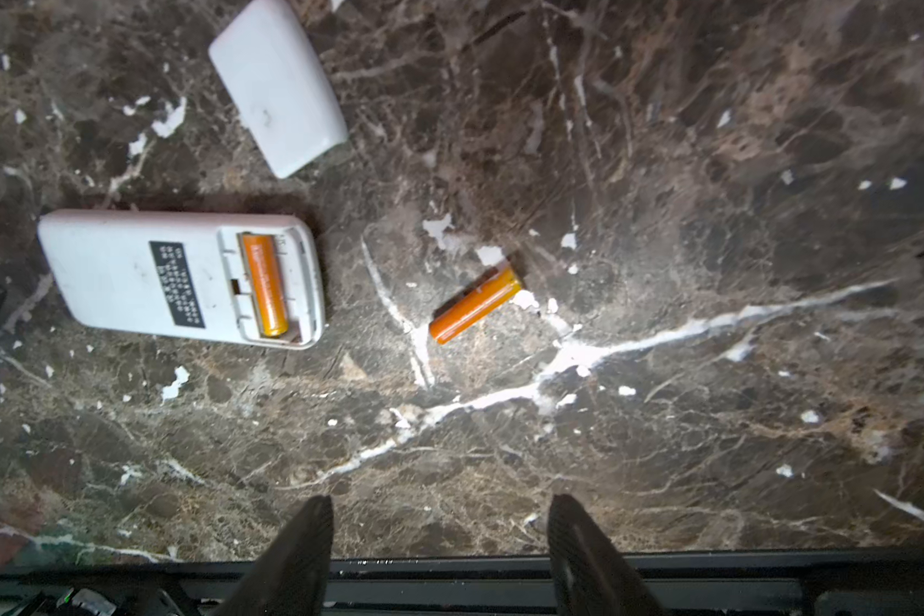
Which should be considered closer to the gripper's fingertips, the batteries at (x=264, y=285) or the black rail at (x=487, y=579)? The batteries
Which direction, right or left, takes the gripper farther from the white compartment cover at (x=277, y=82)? Right
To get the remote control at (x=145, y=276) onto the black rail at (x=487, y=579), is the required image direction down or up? Down
